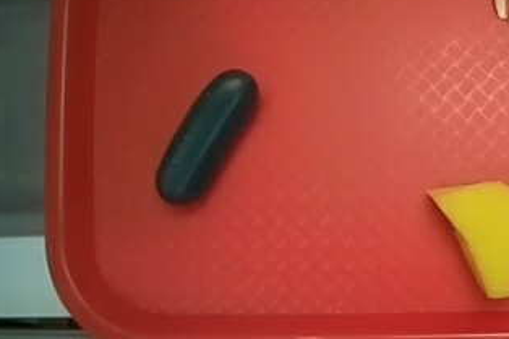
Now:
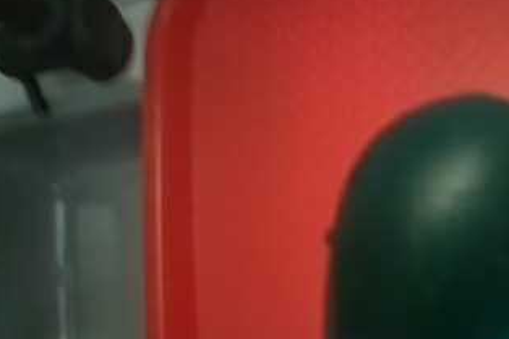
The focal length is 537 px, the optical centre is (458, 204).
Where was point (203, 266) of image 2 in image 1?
[102, 81]
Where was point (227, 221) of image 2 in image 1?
[128, 43]
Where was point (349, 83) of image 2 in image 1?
out of view
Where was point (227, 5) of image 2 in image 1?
out of view
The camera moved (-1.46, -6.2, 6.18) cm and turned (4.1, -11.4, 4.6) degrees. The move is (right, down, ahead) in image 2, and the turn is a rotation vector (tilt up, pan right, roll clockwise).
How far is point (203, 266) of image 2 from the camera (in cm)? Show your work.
Match in image 1: (102, 81)
Lens distortion: too large to triangulate
Depth by eye ≈ 25.6 cm
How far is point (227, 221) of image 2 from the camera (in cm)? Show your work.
Match in image 1: (128, 43)
Lens distortion: too large to triangulate
Depth by eye ≈ 25.7 cm
